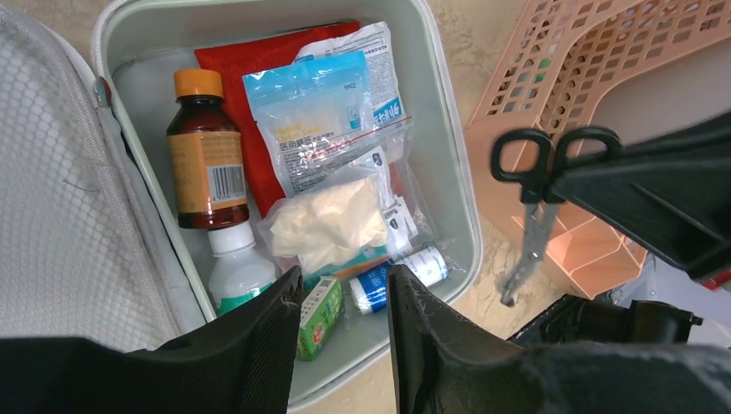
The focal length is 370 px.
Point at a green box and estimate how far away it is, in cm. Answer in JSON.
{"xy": [323, 302], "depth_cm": 27.9}
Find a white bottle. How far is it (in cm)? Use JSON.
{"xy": [245, 273], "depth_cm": 24.8}
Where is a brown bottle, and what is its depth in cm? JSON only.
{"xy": [204, 137], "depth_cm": 22.4}
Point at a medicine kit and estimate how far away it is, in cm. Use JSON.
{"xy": [122, 269], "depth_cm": 16.9}
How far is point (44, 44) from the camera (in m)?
0.147
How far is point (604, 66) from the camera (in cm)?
42.9
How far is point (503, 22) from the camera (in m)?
0.450
